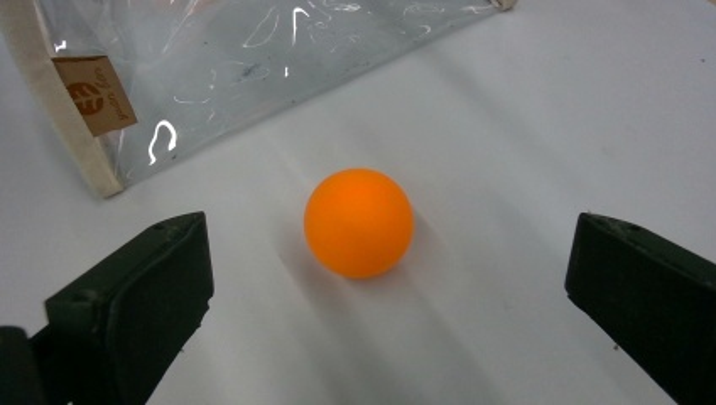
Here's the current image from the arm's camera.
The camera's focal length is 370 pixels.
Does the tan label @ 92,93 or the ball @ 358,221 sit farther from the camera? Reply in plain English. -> Farther: the tan label
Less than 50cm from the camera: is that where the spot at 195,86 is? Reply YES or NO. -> YES
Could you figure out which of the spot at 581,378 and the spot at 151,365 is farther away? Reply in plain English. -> The spot at 581,378 is farther.
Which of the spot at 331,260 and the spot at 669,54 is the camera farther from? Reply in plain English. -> It's the spot at 669,54.
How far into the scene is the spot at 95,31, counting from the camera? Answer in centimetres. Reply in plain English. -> It's about 21.2cm away.
